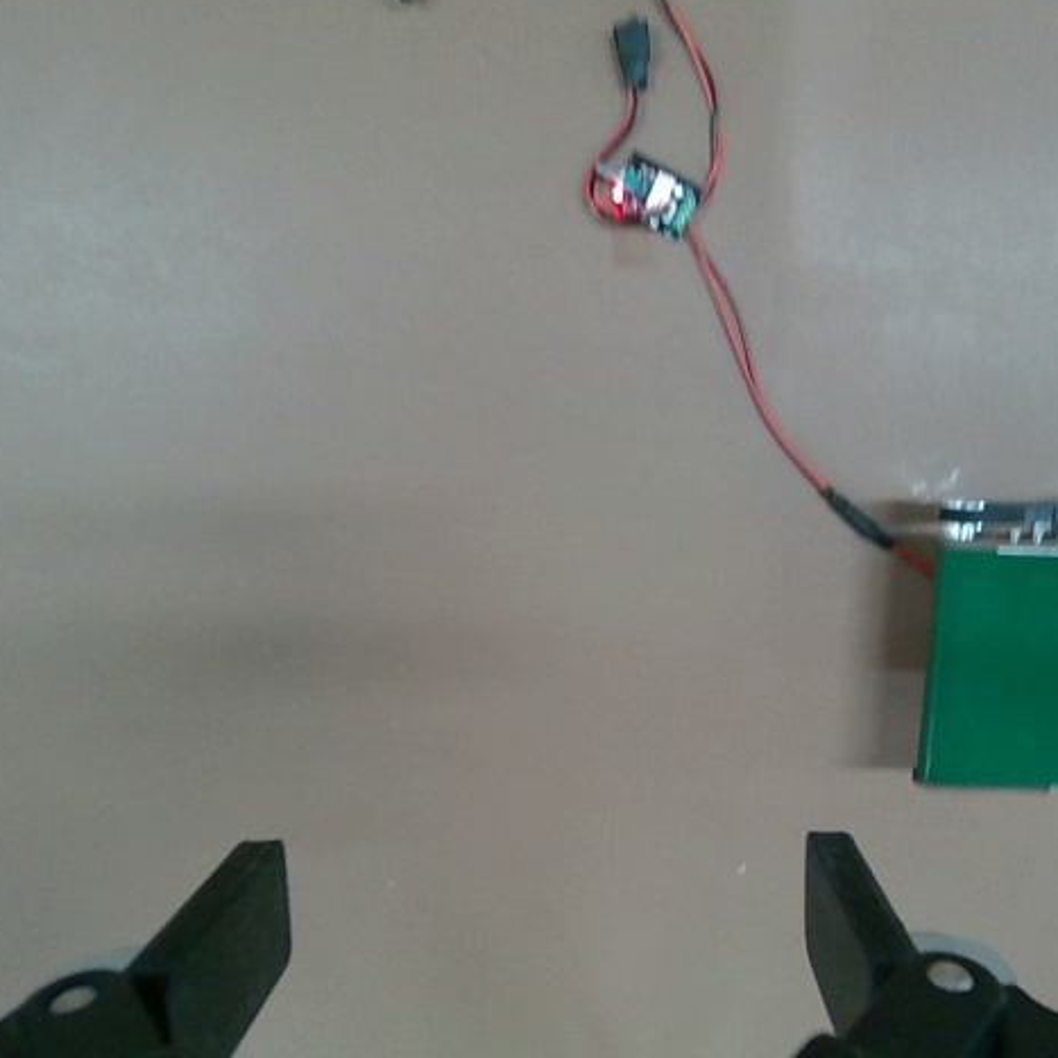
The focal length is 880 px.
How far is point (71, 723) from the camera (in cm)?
60.1
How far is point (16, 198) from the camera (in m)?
0.541
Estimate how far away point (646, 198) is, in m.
0.535
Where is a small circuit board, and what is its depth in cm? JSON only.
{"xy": [653, 195], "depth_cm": 53.5}
